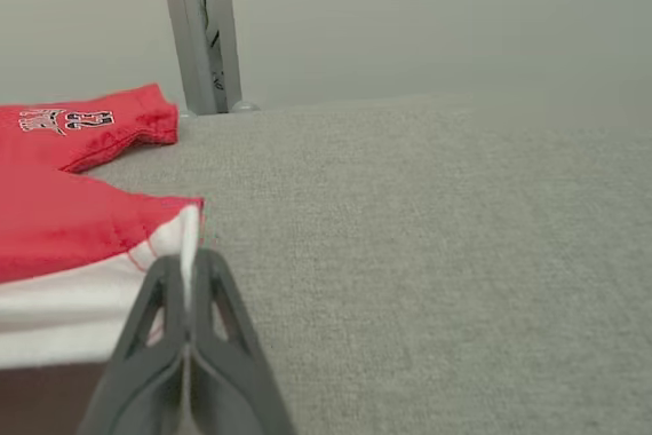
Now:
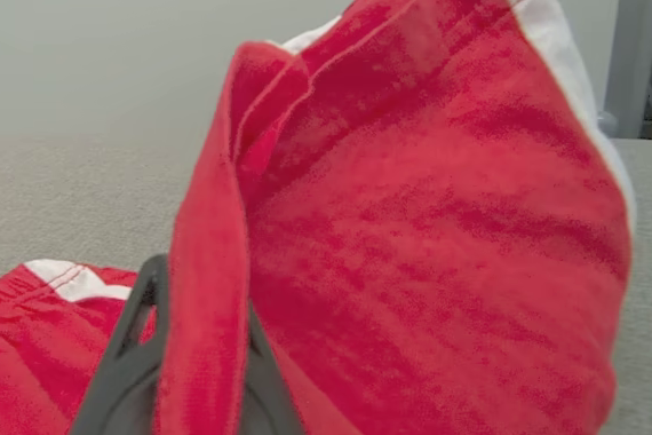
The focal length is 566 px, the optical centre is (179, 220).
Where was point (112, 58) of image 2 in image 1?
out of view
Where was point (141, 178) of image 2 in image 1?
out of view
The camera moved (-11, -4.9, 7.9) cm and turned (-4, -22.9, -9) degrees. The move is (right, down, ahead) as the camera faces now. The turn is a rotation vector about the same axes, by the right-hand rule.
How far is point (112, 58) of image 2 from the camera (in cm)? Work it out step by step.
In image 1: out of view, so can't triangulate
Depth by eye: about 78.9 cm
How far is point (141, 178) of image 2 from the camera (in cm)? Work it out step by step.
In image 1: out of view, so can't triangulate
Depth by eye: about 38.2 cm
